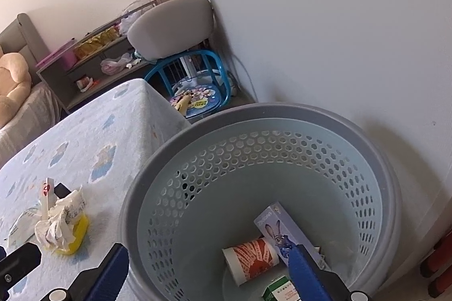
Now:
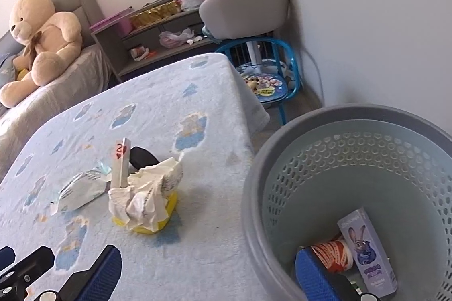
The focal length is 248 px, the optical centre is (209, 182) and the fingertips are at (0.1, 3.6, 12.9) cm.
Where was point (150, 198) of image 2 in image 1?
[58, 225]
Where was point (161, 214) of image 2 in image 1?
[70, 237]
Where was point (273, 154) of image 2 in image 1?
[150, 172]
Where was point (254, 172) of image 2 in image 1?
[129, 193]
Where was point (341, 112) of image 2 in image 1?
[223, 118]
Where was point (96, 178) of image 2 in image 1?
[34, 214]
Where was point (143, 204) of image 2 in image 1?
[54, 231]
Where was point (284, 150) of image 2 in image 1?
[165, 166]
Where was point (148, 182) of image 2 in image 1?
[57, 213]
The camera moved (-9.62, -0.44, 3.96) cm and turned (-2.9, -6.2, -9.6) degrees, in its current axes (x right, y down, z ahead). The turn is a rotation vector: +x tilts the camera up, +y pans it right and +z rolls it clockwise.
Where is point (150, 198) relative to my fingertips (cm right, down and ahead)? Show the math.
In image 1: (58, 225)
Lens distortion: too large to triangulate
Depth by eye ≈ 21.9 cm
Right of the camera = (x − centre x) × depth / focal length = (150 − 209) × 21.9 / 248 = -5.2 cm
Down from the camera = (y − centre y) × depth / focal length = (198 − 182) × 21.9 / 248 = 1.4 cm
Offset = (right, down, depth) − fingertips = (-5.2, 1.4, 21.9) − (0.1, 3.6, 12.9) = (-5.3, -2.2, 9.0) cm
Between the fingers? no
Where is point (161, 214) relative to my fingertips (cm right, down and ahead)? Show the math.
In image 1: (70, 237)
Lens distortion: too large to triangulate
Depth by eye ≈ 22.5 cm
Right of the camera = (x − centre x) × depth / focal length = (161 − 209) × 22.5 / 248 = -4.4 cm
Down from the camera = (y − centre y) × depth / focal length = (214 − 182) × 22.5 / 248 = 2.9 cm
Offset = (right, down, depth) − fingertips = (-4.4, 2.9, 22.5) − (0.1, 3.6, 12.9) = (-4.5, -0.7, 9.6) cm
Between the fingers? no
